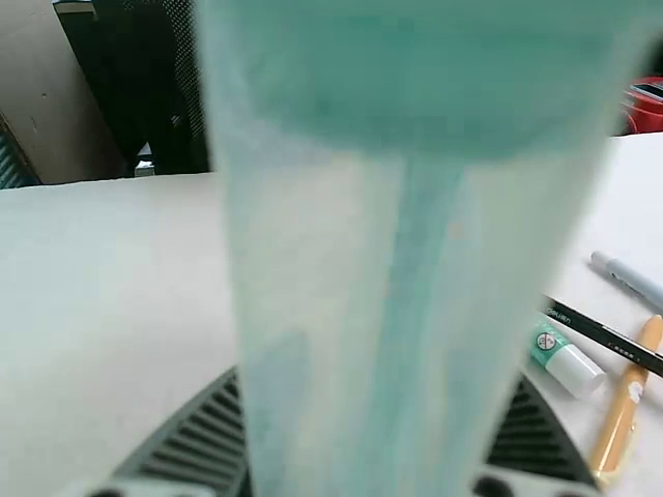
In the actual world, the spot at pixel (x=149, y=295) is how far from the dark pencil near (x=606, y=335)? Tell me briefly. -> 24.7 cm
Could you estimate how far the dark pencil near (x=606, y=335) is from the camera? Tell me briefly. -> Depth: 24.3 cm.
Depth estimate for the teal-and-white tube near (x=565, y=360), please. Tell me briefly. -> Somewhere near 22.9 cm.
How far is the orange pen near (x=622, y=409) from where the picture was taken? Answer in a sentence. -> It's roughly 21.6 cm from the lens.
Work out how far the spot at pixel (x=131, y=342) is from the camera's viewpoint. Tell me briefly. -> Close to 24.7 cm.
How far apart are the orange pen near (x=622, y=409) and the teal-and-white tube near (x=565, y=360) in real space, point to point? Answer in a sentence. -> They're about 3.1 cm apart.
